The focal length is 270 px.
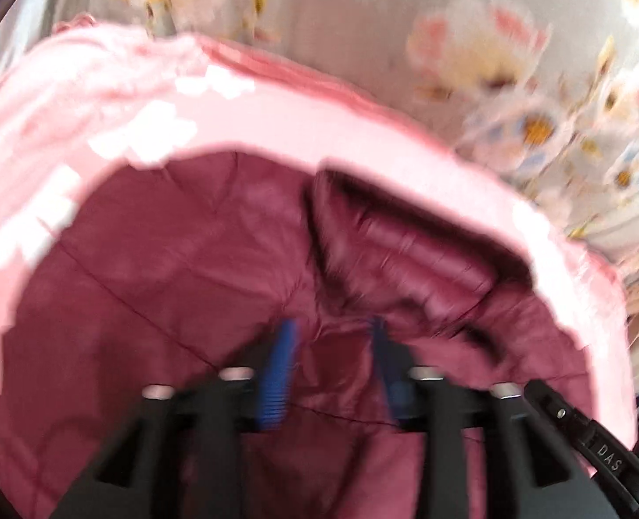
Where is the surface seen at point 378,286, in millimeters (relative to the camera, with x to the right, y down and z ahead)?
(40, 18, 181)

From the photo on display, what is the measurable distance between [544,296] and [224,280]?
40.8 centimetres

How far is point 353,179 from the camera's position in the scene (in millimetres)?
207

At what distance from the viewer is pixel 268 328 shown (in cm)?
14.1

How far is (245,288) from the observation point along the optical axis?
151mm

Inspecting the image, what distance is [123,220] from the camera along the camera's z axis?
0.137 meters

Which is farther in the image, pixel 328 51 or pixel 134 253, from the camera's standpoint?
pixel 328 51

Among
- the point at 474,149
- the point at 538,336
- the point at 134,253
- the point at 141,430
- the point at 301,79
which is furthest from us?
the point at 474,149

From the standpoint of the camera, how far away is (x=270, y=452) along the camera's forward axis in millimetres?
100

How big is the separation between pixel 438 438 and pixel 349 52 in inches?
16.14

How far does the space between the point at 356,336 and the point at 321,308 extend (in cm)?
2.7

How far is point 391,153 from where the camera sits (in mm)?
315

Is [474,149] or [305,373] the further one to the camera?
[474,149]

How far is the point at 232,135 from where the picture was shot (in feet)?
0.833

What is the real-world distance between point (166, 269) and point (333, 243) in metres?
0.108

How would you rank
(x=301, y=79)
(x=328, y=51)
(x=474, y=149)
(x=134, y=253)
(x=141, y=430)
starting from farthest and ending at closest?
(x=474, y=149)
(x=301, y=79)
(x=328, y=51)
(x=134, y=253)
(x=141, y=430)

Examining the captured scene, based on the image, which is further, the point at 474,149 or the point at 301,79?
the point at 474,149

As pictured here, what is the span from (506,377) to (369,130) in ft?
1.083

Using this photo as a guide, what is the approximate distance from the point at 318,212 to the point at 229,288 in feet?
0.289

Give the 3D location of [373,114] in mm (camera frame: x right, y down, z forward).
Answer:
(80, -219, 362)

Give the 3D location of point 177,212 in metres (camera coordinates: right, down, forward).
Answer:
(-0.096, -0.031, 0.163)

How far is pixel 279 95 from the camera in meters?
0.323

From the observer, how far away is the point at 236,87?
30.3 centimetres
